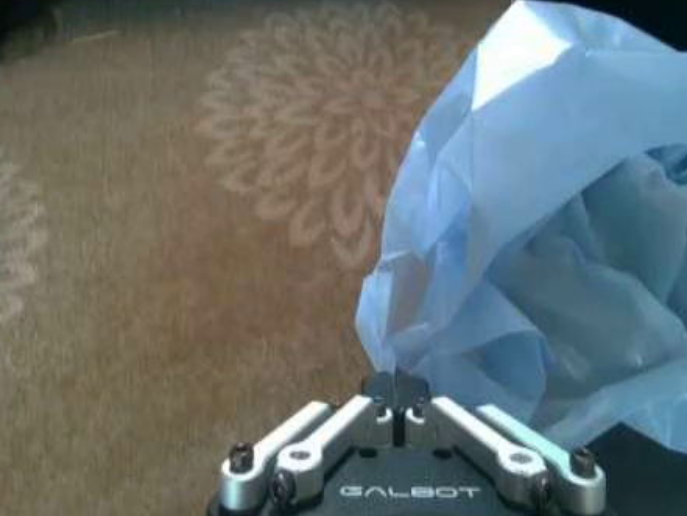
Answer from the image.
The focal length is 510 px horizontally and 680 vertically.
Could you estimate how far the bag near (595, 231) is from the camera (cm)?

~17.9 centimetres

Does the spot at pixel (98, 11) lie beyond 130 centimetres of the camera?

no

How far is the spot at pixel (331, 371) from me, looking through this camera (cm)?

~44.5 centimetres

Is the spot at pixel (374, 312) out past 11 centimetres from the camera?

yes

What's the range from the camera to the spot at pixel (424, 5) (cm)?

~83.0 centimetres

